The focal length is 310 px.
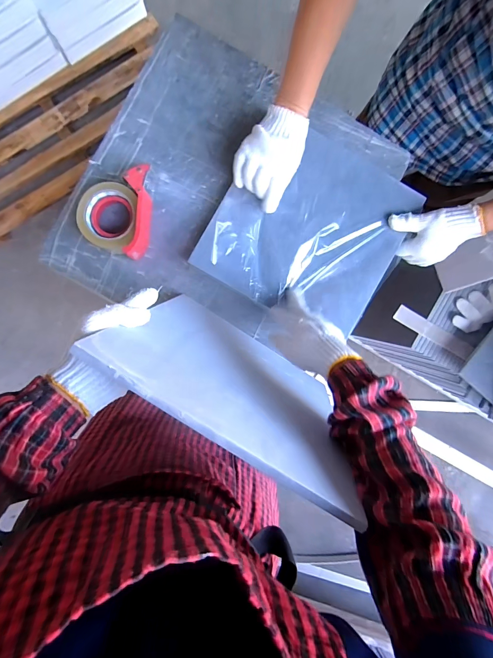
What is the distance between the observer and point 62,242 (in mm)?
548

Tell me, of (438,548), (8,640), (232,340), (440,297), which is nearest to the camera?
(8,640)

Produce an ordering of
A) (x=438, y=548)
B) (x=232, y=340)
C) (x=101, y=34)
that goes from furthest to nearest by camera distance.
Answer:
(x=101, y=34) > (x=232, y=340) > (x=438, y=548)

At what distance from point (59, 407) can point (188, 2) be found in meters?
1.47

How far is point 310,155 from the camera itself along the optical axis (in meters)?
0.55

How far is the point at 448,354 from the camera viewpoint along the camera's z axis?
29.15 inches

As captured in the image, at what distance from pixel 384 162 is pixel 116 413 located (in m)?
0.65

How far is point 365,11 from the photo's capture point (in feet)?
4.00

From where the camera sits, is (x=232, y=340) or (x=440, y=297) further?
(x=440, y=297)

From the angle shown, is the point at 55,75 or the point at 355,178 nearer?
the point at 355,178

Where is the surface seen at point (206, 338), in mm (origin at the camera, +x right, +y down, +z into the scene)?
(-55, 13, 434)

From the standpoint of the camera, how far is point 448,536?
0.789 feet

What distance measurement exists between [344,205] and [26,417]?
534 millimetres

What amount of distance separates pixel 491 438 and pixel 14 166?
6.510 ft

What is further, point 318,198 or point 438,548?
point 318,198

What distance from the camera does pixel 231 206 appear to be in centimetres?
51.7

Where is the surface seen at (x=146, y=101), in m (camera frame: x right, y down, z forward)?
(-0.177, -0.400, 0.552)

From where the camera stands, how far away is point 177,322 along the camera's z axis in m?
0.42

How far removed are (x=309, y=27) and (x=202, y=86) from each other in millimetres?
227

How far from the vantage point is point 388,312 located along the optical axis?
79.9 centimetres

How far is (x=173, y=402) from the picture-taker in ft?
0.90

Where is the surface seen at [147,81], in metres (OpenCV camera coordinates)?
(-0.174, -0.435, 0.552)

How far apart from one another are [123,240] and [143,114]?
236 millimetres
